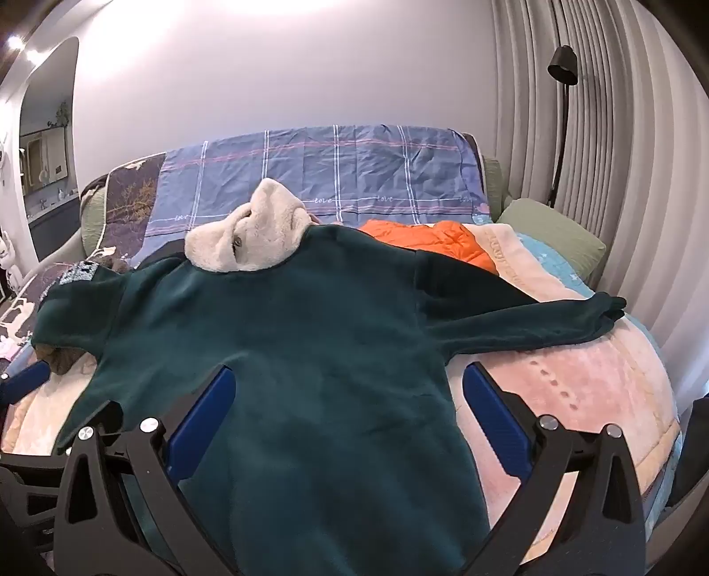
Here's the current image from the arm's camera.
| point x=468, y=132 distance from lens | 122.2 centimetres |
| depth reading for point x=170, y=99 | 92.0 centimetres |
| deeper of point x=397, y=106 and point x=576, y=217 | Point x=397, y=106 |
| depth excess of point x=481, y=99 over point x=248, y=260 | 73.6 centimetres |
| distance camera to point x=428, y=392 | 27.5 centimetres |
